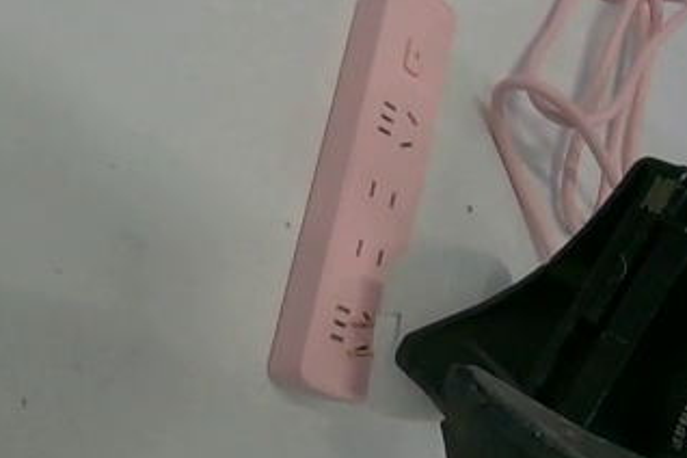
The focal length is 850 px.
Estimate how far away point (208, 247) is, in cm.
36.1
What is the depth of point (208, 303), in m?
0.36
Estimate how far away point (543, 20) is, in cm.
49.7
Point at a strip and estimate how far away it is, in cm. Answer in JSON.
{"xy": [372, 199], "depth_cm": 37.7}
